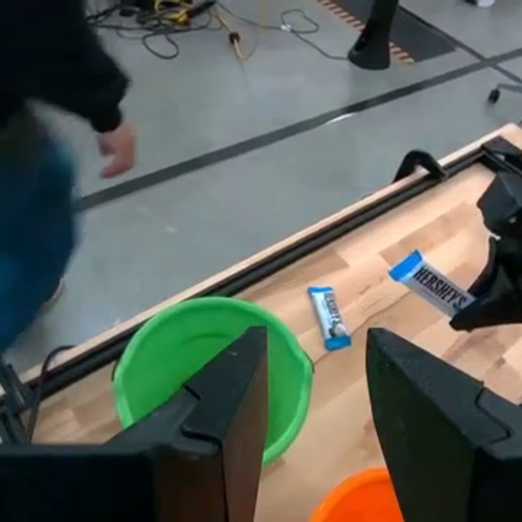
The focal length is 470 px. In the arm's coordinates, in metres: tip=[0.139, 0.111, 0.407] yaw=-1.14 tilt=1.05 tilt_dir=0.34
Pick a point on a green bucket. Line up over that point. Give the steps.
Green bucket: at (180, 340)
Spot straight below the gripper: below the image
Error right in the image ≈ -0.060 m
Error up in the image ≈ 0.190 m
Image right, in the arm's axes = (cos(yaw), sin(yaw)) = (cos(-1.14), sin(-1.14)) = (0.418, -0.909)
Image up, in the arm's axes = (-sin(yaw), cos(yaw)) = (0.909, 0.418)
Move = error right · image right + error up · image up = -0.060 · (0.418, -0.909) + 0.190 · (0.909, 0.418) = (0.148, 0.134) m
Goal = tip + move = (0.139, 0.111) + (0.148, 0.134) = (0.287, 0.245) m
Distance to move = √(0.148² + 0.134²) = 0.200 m
Lined up before the move (within 0.02 m)? 0.200 ≥ 0.02, so no
